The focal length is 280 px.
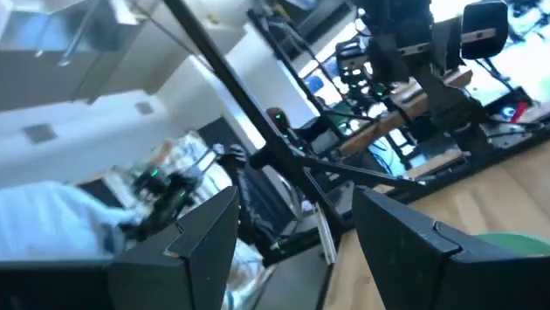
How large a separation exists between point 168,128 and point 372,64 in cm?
448.3

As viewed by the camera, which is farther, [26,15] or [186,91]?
[186,91]

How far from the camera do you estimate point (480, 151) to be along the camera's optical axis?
56.9 centimetres

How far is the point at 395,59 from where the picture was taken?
1.185ft

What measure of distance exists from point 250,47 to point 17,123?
2808 millimetres

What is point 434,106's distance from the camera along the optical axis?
1.816 feet

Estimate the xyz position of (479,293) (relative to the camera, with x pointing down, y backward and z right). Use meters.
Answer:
(0.025, -0.051, 0.037)

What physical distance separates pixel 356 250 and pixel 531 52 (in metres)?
4.04

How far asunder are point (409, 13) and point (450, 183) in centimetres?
39.9

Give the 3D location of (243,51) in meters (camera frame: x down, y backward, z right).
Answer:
(-1.392, -3.831, -0.430)

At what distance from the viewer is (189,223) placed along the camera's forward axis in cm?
7.4

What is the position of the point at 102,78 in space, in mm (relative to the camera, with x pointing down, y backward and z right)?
(-990, -3628, -2220)

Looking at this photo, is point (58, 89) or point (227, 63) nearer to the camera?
point (227, 63)

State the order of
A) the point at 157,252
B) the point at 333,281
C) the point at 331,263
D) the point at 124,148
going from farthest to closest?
the point at 124,148, the point at 331,263, the point at 333,281, the point at 157,252

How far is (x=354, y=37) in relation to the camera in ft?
1.24

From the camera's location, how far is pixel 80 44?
2.63 m

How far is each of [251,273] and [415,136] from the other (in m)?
2.10

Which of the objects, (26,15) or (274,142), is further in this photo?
(26,15)

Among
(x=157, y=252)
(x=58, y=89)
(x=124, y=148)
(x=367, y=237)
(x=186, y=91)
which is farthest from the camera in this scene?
(x=186, y=91)

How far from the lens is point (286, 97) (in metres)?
3.79

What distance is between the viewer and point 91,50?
9.161 ft

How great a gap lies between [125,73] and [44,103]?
0.99 m

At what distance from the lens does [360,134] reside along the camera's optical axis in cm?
169.1
